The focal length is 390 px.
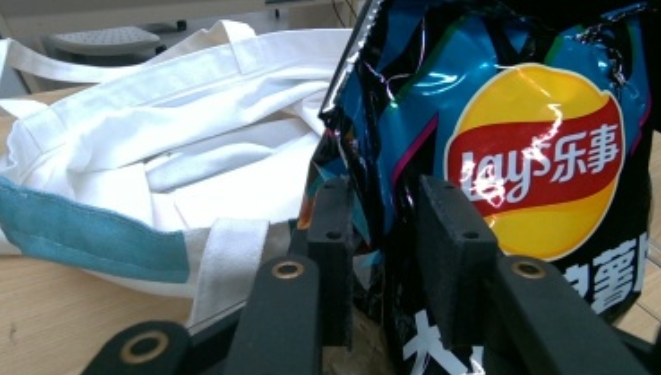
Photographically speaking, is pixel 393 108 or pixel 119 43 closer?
pixel 393 108

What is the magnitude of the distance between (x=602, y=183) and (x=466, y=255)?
0.357 feet

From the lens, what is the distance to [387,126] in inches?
4.56

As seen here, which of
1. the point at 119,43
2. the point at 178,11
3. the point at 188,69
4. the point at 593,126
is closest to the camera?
the point at 593,126

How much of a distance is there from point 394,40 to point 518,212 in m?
0.073

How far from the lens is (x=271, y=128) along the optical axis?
1.228 ft

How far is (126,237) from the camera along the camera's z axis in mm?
177

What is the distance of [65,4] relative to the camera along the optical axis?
1196 mm

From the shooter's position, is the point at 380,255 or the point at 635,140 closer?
the point at 380,255

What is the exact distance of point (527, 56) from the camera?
5.09 inches

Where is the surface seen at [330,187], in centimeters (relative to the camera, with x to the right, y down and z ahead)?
(0.0, 0.0, 10.7)

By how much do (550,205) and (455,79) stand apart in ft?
0.198

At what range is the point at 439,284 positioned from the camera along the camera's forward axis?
0.282ft

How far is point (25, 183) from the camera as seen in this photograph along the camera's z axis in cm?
24.0

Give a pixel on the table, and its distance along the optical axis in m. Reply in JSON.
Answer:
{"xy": [20, 320], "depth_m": 0.243}

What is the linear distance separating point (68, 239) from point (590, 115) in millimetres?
226

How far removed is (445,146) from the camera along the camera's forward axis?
0.128m

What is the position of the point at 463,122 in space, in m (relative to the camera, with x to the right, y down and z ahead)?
(0.047, -0.023, 0.137)

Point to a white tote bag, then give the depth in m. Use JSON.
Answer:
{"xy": [163, 151], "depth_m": 0.330}
